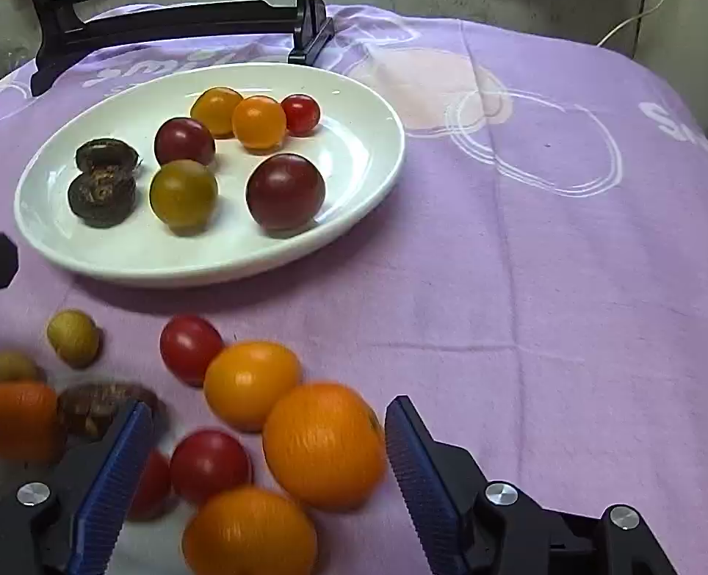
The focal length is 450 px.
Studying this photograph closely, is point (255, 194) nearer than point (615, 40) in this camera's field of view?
Yes

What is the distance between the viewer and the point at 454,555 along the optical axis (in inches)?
2.82

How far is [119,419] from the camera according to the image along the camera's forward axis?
0.09m

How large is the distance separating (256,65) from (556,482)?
0.36 meters

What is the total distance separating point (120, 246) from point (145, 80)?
25.6 cm

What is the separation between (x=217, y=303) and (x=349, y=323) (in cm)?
6.6

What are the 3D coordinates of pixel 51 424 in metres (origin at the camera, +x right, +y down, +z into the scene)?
(-0.115, 0.054, 0.140)

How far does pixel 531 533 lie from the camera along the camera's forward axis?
0.225 ft

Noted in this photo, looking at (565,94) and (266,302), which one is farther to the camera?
(565,94)

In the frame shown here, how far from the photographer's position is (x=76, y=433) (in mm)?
138

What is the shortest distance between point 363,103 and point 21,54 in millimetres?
1469

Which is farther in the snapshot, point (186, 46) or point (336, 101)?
point (186, 46)

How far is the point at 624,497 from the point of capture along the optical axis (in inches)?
6.06

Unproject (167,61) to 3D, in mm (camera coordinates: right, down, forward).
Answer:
(-198, -256, 429)

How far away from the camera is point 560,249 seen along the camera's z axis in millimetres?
246

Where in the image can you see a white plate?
(362,186)

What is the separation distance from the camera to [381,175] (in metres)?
0.25

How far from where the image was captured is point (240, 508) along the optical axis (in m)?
0.12
